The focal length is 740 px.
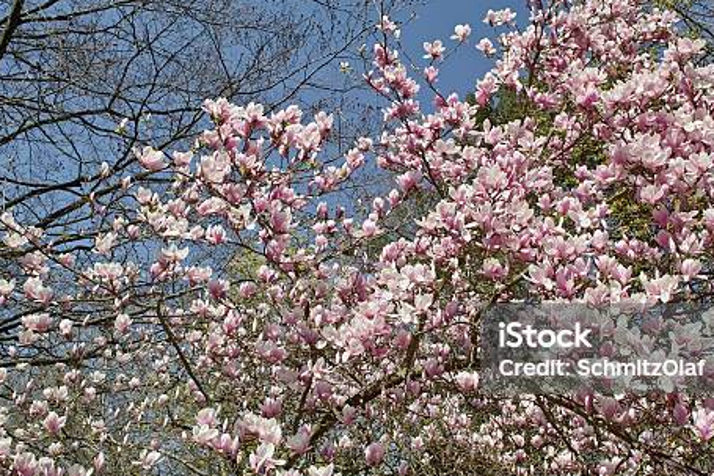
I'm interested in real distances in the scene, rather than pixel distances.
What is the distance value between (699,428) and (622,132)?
1.26 metres

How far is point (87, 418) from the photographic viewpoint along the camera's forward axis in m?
4.64

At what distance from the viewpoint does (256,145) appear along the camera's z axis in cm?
286

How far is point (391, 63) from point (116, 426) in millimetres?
3074

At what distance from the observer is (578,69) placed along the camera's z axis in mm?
3149

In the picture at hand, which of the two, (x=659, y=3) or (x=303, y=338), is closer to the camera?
(x=303, y=338)

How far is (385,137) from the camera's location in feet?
12.1

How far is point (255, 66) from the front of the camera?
514 cm

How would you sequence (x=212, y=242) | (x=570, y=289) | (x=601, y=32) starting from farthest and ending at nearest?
1. (x=601, y=32)
2. (x=212, y=242)
3. (x=570, y=289)

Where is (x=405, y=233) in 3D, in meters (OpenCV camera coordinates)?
(0.27, -0.03, 4.03)

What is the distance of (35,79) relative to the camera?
4657mm

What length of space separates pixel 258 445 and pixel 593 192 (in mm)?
1522

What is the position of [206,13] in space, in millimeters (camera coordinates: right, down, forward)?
(-964, -1440, 4808)

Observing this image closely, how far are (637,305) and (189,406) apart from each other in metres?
3.81

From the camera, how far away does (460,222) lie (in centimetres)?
256

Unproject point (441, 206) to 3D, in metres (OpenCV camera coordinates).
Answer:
(0.30, -0.11, 2.60)

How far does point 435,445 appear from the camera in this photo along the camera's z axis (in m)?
3.73

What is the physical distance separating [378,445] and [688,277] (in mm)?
1258

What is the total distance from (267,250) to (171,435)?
6.35 feet

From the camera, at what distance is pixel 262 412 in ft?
8.65

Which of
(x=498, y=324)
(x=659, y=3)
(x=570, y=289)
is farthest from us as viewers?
(x=659, y=3)

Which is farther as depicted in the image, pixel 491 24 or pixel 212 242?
pixel 491 24

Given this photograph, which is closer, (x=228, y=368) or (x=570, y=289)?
(x=570, y=289)
